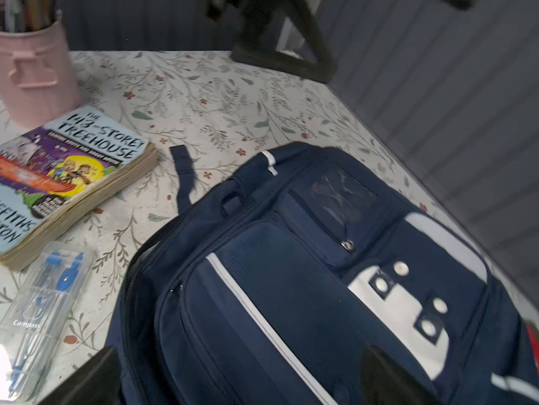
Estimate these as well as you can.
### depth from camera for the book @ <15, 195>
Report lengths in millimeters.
257 mm.

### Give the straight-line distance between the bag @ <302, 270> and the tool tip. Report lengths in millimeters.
186 mm.

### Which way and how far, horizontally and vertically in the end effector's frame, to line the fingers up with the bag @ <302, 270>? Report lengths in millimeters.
Right by 65 mm, then down by 82 mm.

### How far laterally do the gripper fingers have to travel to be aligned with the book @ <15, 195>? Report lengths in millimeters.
Left by 232 mm.

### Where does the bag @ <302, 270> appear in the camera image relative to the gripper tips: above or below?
Above.

